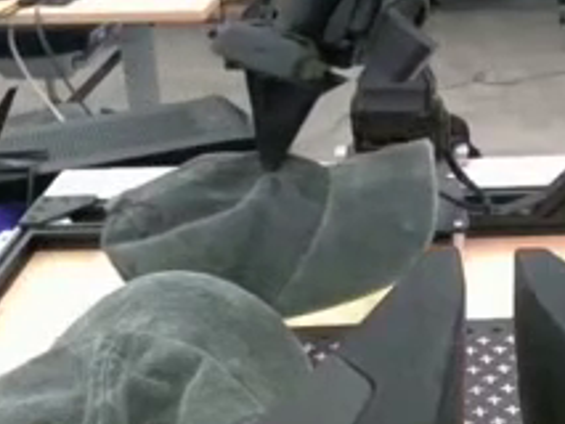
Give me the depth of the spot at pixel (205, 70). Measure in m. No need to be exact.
3.42 metres or so.
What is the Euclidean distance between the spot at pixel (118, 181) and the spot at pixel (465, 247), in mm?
Straight line: 409 millimetres.
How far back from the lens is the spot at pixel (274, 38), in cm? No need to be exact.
I'd say 52 centimetres.
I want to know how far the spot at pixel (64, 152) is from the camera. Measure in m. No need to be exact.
It's about 1.54 metres away.
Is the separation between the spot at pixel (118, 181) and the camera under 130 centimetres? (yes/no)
yes
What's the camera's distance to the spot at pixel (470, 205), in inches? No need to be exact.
33 inches from the camera.
